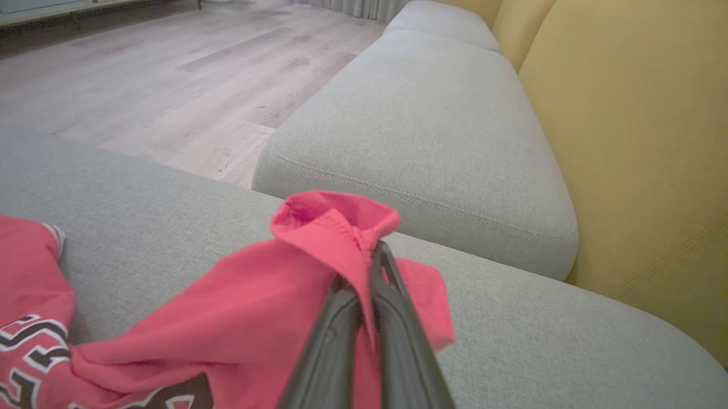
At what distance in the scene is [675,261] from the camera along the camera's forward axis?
34.2cm

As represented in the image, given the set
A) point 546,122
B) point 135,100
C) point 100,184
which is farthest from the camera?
point 135,100

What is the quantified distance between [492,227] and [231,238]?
1.143 ft

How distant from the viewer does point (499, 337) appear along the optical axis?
9.27 inches

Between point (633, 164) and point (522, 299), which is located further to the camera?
point (633, 164)

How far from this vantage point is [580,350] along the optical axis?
0.24 metres

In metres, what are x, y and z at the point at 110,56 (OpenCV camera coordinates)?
(-1.331, -0.894, 1.392)

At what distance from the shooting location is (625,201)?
16.28 inches

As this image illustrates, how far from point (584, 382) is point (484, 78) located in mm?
801

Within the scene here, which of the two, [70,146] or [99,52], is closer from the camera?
[70,146]

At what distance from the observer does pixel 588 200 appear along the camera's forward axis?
1.595 ft

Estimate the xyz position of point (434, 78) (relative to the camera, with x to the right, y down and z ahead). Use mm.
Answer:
(175, -374, 696)

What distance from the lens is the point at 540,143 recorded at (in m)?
0.57

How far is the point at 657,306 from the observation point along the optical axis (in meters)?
0.38

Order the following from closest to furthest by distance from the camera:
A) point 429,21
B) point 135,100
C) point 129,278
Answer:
1. point 129,278
2. point 135,100
3. point 429,21

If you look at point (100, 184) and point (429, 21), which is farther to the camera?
point (429, 21)

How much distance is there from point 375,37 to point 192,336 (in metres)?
2.81

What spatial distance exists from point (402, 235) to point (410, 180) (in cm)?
12.7

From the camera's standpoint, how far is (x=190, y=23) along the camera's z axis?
196.2 centimetres

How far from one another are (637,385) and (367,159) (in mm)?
397

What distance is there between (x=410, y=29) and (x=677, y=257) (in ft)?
4.05

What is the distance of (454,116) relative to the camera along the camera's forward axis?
0.56 metres

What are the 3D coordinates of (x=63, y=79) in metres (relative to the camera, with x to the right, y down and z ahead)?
(-1.349, -0.662, 1.171)
